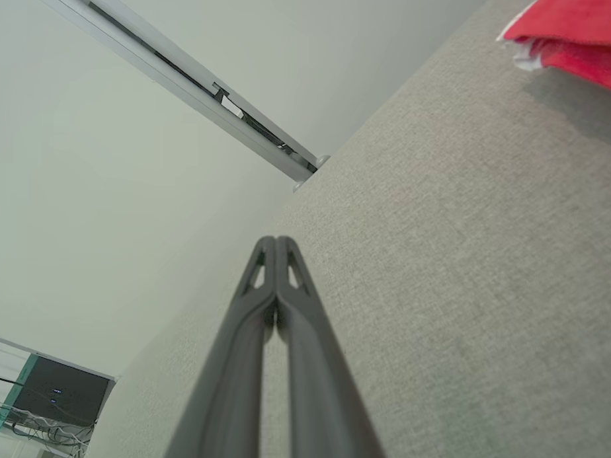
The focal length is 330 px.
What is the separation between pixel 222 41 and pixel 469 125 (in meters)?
0.480

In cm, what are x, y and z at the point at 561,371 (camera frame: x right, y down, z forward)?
(9.3, 5.2, 12.3)

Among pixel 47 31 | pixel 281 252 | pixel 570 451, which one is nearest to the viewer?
pixel 281 252

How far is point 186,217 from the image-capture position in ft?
2.403

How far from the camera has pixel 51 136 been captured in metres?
0.589

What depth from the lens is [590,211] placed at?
0.142 meters

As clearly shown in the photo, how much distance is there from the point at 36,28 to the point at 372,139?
59.1 cm

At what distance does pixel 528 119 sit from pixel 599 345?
4.97 inches

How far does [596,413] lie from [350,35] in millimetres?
601

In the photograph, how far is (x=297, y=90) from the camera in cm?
60.8

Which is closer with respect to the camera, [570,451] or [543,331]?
[570,451]

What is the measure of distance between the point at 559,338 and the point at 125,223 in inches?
30.91

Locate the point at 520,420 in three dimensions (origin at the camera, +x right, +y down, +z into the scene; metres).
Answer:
(0.079, 0.071, 0.124)

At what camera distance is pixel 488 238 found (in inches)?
6.65

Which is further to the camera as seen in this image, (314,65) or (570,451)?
(314,65)

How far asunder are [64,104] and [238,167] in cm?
34.2

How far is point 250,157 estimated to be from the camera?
672 millimetres

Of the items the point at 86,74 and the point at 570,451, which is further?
the point at 86,74

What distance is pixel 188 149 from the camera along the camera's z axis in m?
0.644

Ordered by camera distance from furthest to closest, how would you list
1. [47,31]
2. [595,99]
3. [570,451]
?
[47,31]
[595,99]
[570,451]

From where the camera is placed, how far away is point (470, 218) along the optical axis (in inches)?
7.21

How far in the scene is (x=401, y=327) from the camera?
0.589ft

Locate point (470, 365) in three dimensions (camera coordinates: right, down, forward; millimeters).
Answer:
(71, 59, 146)
